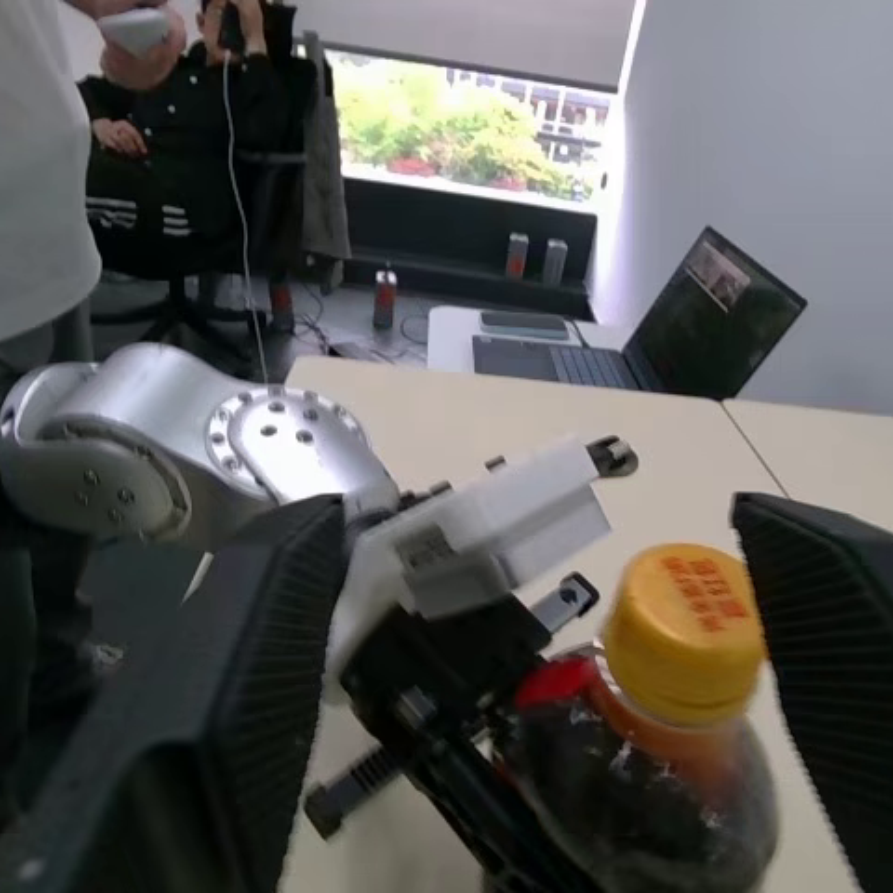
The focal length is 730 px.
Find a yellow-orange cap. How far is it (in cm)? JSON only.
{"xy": [683, 633], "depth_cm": 12.5}
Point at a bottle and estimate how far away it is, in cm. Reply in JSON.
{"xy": [629, 748], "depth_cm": 14.3}
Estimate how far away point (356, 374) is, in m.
0.588
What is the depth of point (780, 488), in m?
0.519
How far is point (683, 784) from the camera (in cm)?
14.0
